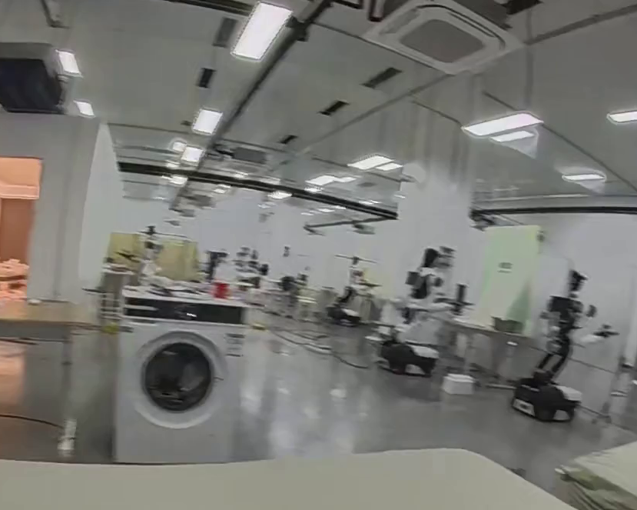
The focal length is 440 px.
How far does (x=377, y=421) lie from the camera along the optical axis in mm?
3135

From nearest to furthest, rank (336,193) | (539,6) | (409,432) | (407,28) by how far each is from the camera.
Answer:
(409,432), (407,28), (539,6), (336,193)

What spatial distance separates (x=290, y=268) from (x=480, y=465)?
7.454 m

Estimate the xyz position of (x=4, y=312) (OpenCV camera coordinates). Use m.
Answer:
(-1.416, 0.187, 1.635)

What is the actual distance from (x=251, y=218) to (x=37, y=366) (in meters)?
5.474

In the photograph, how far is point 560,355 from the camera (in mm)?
3948

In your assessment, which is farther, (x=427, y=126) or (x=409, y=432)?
(x=427, y=126)

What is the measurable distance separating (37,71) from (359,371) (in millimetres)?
5571

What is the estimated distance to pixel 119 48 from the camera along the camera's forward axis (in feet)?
25.222

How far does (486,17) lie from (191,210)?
6.339m

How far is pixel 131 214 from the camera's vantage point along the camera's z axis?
25.603 feet

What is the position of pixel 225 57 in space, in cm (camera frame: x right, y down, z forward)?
(-175.3, -399.5, 812.5)

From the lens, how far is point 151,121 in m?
8.494

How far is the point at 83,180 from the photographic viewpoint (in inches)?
238.05

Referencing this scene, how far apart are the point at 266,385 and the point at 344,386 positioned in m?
0.823

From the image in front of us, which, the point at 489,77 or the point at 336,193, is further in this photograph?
the point at 336,193

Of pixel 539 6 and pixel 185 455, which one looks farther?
pixel 539 6

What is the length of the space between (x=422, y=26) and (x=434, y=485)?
361.3cm

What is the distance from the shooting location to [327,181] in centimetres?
916.5

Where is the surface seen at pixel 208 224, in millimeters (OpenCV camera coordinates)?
(-2023, -615, 7994)

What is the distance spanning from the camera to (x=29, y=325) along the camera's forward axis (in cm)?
159.1

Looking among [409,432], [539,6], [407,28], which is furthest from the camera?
[539,6]

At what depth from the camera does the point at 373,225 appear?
8979 millimetres
